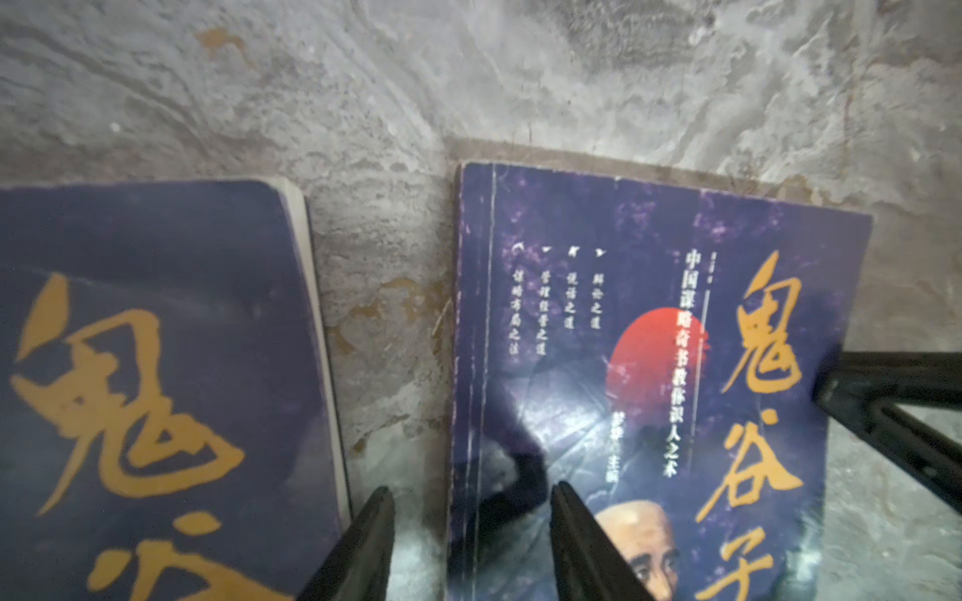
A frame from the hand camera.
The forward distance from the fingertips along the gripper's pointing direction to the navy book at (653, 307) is 1.2 inches.
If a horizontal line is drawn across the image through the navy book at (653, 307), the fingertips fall below it.
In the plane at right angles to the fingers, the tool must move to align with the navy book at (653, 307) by 2.2 inches to the right and 1.6 inches up.
